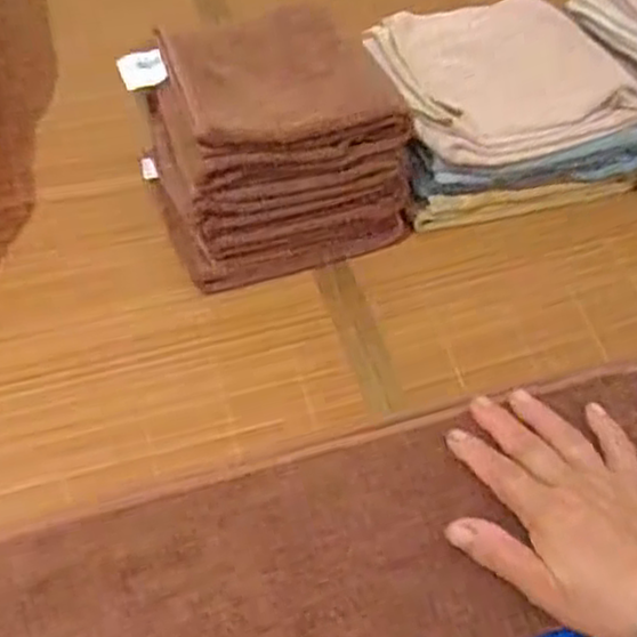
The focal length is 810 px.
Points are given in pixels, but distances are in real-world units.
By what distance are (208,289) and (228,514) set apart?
6.39 inches

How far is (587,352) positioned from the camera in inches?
19.83

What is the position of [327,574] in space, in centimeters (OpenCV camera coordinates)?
(0.5, 13.5, 41.2)

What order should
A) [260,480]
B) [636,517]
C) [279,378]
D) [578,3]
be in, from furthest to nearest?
[578,3] > [279,378] > [260,480] > [636,517]

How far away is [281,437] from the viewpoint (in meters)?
0.472

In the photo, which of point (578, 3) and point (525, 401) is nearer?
point (525, 401)

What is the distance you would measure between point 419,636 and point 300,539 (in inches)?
3.18

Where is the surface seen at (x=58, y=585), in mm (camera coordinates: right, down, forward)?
(-132, 137, 412)

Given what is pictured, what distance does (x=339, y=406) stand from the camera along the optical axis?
0.485 meters

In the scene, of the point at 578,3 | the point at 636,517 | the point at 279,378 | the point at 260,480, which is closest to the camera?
the point at 636,517

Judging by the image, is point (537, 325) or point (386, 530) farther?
point (537, 325)

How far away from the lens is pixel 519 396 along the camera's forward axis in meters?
0.475

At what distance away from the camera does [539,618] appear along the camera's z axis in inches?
15.46

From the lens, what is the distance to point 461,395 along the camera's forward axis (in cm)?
48.5

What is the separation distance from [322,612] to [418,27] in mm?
434

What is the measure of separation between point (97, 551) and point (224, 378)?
0.424 feet

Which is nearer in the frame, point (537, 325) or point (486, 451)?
point (486, 451)

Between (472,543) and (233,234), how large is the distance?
0.244 metres

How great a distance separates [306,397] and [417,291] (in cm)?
10.8

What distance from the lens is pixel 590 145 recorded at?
52.9cm

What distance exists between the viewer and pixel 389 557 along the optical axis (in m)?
0.419

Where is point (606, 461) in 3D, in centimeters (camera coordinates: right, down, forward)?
(16.4, 8.1, 44.0)

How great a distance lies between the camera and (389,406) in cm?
48.4
